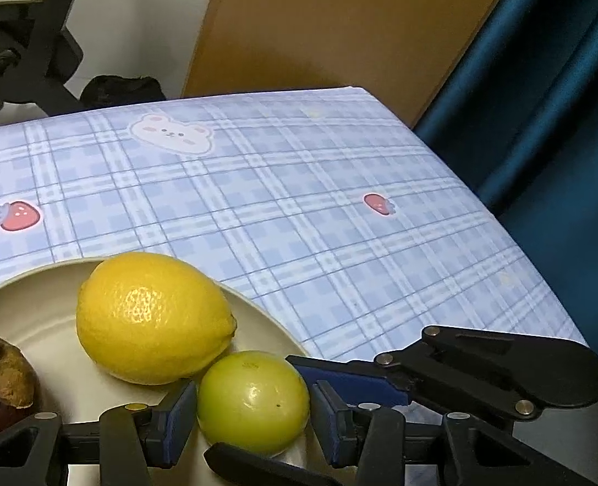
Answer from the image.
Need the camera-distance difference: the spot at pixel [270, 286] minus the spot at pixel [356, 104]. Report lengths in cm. Approx. -21.0 centimeters.
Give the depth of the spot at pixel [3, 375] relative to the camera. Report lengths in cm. Approx. 9.9 centimeters.
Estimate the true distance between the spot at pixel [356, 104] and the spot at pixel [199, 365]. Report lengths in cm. Approx. 37.1 centimeters.
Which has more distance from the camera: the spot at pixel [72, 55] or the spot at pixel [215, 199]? The spot at pixel [72, 55].
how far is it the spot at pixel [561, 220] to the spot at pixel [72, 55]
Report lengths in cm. Approx. 91.3 centimeters.
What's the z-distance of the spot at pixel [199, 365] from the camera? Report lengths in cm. Approx. 13.5 centimeters.
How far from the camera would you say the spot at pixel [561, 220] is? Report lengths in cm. Approx. 42.1 centimeters.
